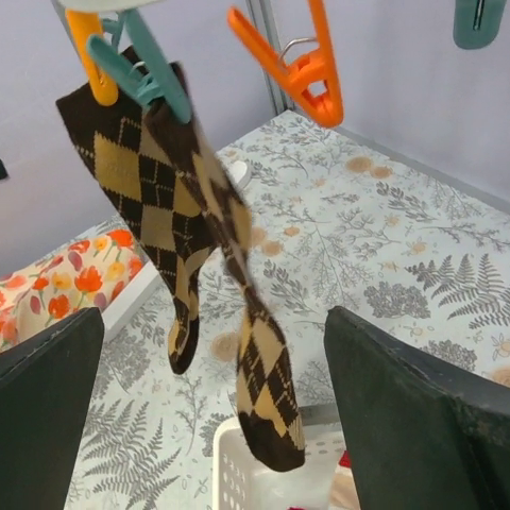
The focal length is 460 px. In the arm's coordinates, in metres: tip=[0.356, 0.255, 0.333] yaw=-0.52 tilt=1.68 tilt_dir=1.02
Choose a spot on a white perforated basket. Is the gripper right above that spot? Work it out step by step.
White perforated basket: at (251, 488)
Spot straight below the gripper: below the image
Gap right in the image ≈ -0.063 m
Gap up in the image ≈ 0.066 m
Image right, in the arm's axes = (cos(yaw), sin(yaw)) = (cos(-0.52), sin(-0.52)) = (0.868, -0.497)
Image up, in the arm's axes = (-sin(yaw), cos(yaw)) = (0.497, 0.868)
Move = gap right × image right + gap up × image up = -0.063 × (0.868, -0.497) + 0.066 × (0.497, 0.868) = (-0.022, 0.089) m
Target = tip + move = (0.356, 0.255) + (-0.022, 0.089) = (0.334, 0.344) m
Distance to move = √((-0.022)² + 0.089²) = 0.092 m
Lined up (within 0.02 m)? 0.092 ≥ 0.02, so no
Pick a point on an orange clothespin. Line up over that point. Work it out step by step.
Orange clothespin: at (313, 68)
Spot straight below the gripper: below the image
Gap right in the image ≈ 0.051 m
Gap up in the image ≈ 0.072 m
Image right, in the arm's axes = (cos(yaw), sin(yaw)) = (cos(-0.52), sin(-0.52)) = (0.868, -0.497)
Image up, in the arm's axes = (-sin(yaw), cos(yaw)) = (0.497, 0.868)
Move = gap right × image right + gap up × image up = 0.051 × (0.868, -0.497) + 0.072 × (0.497, 0.868) = (0.080, 0.037) m
Target = tip + move = (0.356, 0.255) + (0.080, 0.037) = (0.436, 0.292) m
Distance to move = √(0.080² + 0.037²) = 0.088 m
Lined up already (within 0.02 m)? 0.088 ≥ 0.02, so no
